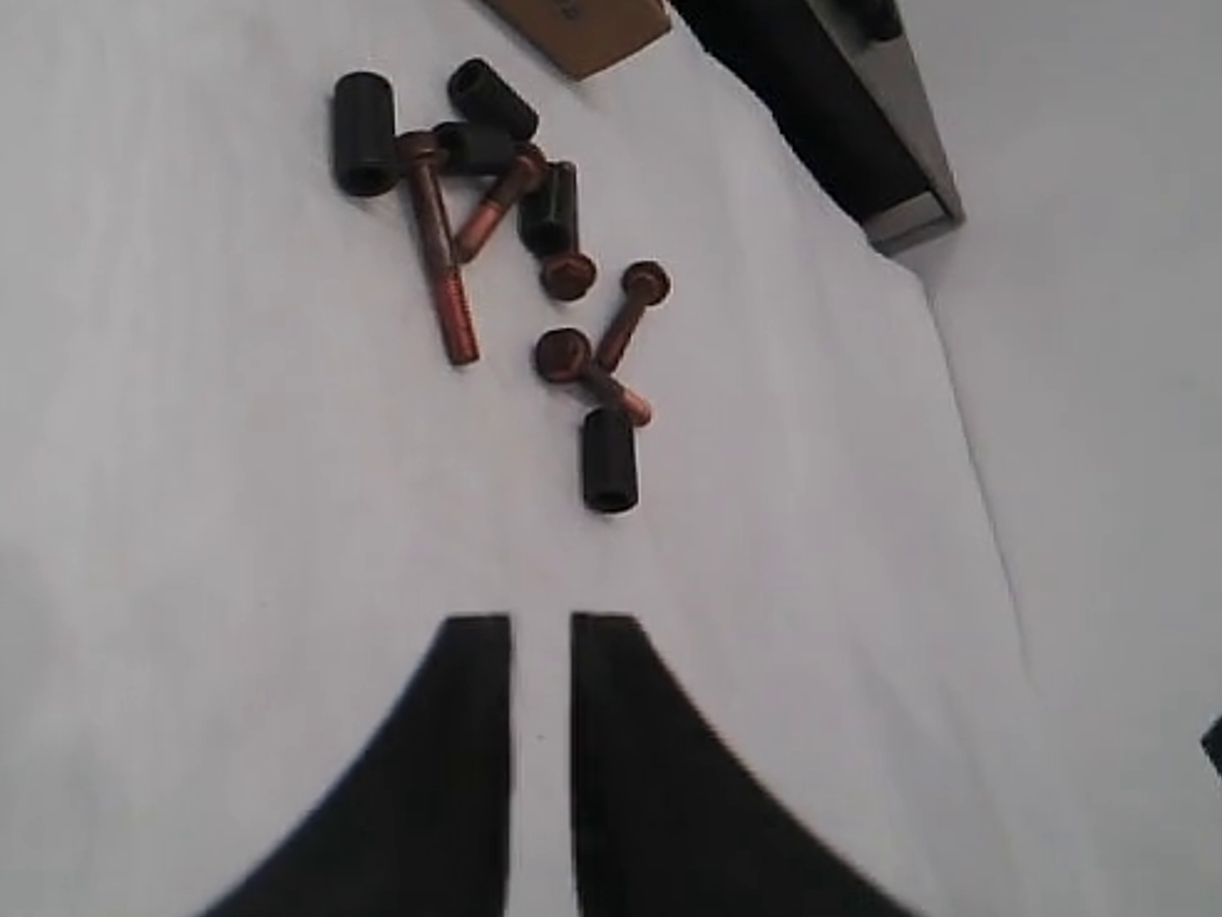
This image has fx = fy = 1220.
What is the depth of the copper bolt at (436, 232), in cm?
37.9
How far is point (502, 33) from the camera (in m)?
0.49
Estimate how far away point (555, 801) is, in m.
0.34
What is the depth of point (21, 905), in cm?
20.8
